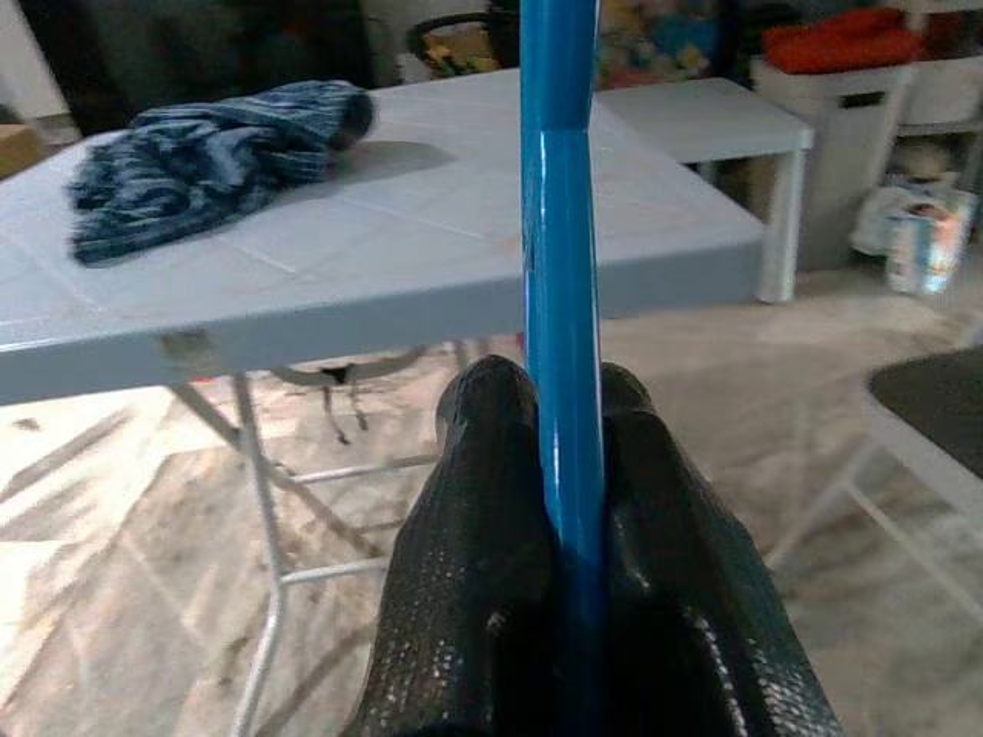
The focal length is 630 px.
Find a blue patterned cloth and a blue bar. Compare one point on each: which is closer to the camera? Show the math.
Blue patterned cloth: at (192, 168), depth ≈ 57.0 cm
Blue bar: at (558, 26), depth ≈ 7.6 cm
Comparison: 7.6 < 57.0
Answer: blue bar
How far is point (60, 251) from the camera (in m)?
0.507
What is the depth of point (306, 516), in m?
1.228
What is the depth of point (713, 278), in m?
0.402
